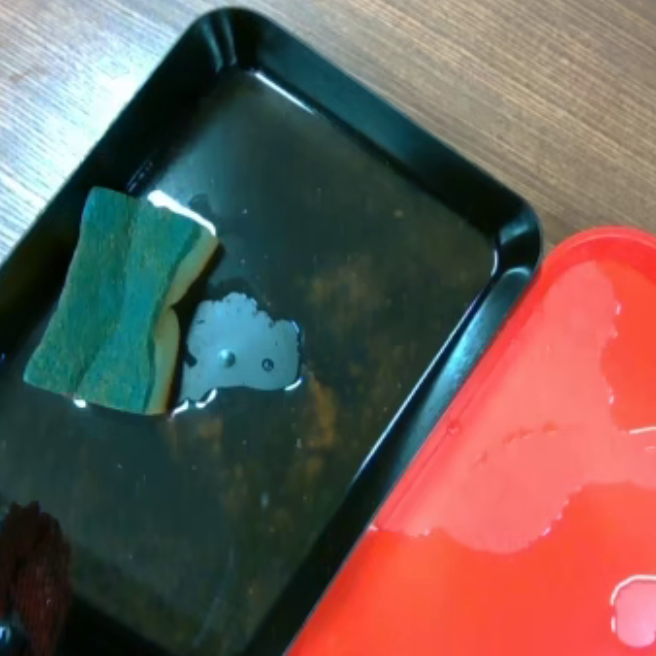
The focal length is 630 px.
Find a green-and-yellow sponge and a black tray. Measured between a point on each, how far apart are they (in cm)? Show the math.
Green-and-yellow sponge: at (103, 354), depth ≈ 27.2 cm
Black tray: at (212, 499), depth ≈ 29.6 cm
Gap across the image ≈ 8.1 cm
Depth gap = 29.6 − 27.2 = 2.4 cm
Straight-line distance = √(gap across the image² + depth gap²) = √(8.1² + 2.4²) = 8.4 cm
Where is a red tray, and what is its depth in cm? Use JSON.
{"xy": [643, 412], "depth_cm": 32.6}
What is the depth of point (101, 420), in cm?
29.4
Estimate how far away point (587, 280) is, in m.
0.33
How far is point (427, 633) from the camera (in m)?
0.30
